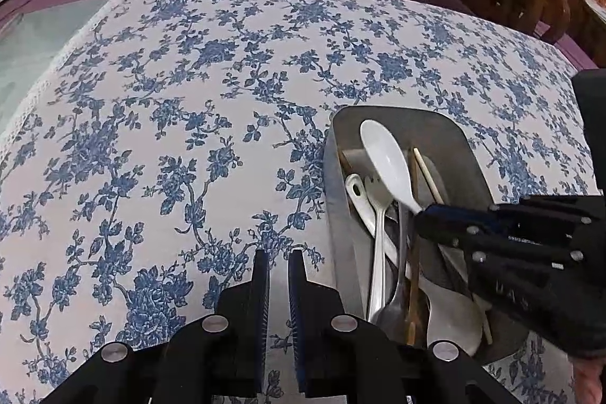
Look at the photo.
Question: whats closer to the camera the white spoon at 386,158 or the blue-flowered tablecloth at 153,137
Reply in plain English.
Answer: In the comparison between the white spoon at 386,158 and the blue-flowered tablecloth at 153,137, the closer to the camera is the white spoon.

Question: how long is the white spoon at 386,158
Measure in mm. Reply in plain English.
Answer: At its longest, the white spoon at 386,158 measures roughly 73 mm.

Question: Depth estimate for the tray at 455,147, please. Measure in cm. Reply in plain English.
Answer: The tray at 455,147 sits 26.1 cm from the camera.

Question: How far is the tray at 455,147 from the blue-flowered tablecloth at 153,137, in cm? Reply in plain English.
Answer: The estimated distance from the blue-flowered tablecloth at 153,137 to the tray at 455,147 is 28.2 cm.

